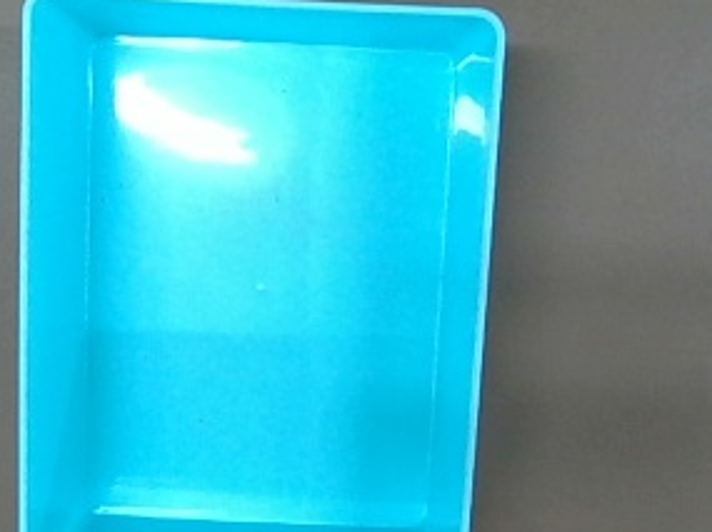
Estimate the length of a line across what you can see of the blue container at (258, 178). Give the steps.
Real size ≈ 24.8 cm
Edges: (22, 291), (482, 308)
Size in the image = √((482 − 22)² + (308 − 291)²) = 460 px
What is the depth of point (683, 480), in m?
0.629
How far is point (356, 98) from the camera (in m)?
0.590
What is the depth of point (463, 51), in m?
0.566
